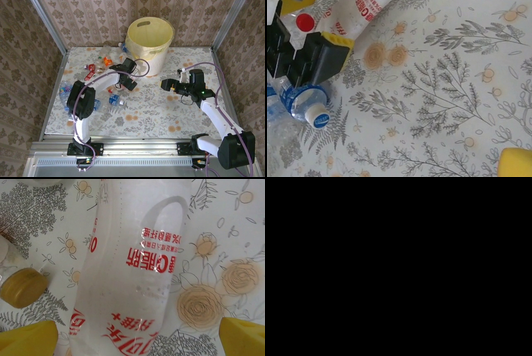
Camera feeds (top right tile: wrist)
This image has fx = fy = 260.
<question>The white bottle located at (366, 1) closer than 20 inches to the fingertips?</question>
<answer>yes</answer>
